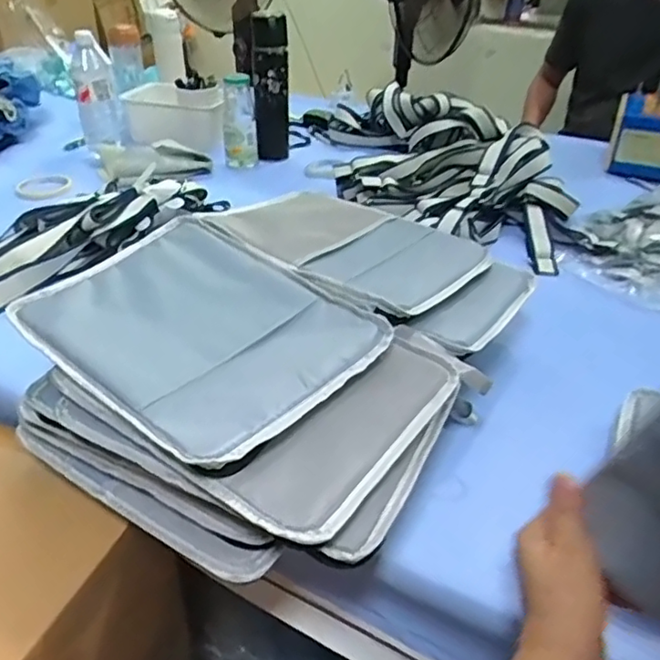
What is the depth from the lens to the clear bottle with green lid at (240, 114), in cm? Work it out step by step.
Edges: (235, 72), (242, 168)
True size parallel to the image plane: about 19.0 cm
Apparent size = sqrt((242 - 235)^2 + (168 - 72)^2) = 96 px
Focal length: about 610 px
Depth = focal length * true size / apparent size = 610 * 19.0 / 96 = 120.7 cm
